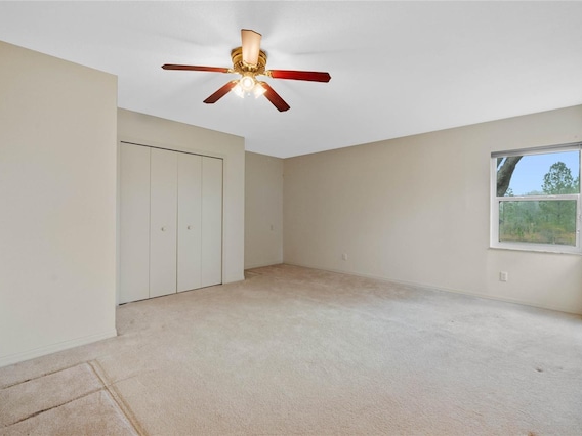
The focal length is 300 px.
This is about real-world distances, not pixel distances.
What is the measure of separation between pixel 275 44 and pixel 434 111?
2.33 m

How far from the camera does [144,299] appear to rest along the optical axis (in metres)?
3.86

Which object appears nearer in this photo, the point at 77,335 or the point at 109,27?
the point at 109,27

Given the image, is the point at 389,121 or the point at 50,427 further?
the point at 389,121

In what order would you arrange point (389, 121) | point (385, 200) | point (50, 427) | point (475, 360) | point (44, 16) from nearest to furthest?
point (50, 427) → point (44, 16) → point (475, 360) → point (389, 121) → point (385, 200)

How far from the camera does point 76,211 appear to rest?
2.55 meters

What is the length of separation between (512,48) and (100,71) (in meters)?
3.43

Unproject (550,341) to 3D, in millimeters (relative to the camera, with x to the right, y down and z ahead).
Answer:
(2366, 1126, 2761)

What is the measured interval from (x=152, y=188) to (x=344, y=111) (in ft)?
8.84

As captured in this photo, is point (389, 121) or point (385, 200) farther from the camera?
point (385, 200)

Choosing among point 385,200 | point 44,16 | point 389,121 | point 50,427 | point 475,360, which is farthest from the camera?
point 385,200

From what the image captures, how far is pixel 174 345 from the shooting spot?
2582 mm

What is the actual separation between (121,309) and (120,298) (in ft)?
0.74

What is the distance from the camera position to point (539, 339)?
2.80 m

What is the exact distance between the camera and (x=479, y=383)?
2.08 m

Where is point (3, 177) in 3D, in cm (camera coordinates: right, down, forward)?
(-218, -31, 221)

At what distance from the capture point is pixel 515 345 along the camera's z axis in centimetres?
268

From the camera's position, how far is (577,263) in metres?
3.46

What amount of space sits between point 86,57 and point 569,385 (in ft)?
14.4

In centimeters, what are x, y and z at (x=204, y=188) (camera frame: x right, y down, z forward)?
(-133, -45, 452)

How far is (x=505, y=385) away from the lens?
6.76 feet

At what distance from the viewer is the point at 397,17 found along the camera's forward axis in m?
1.93

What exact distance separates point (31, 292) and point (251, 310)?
2.06 meters
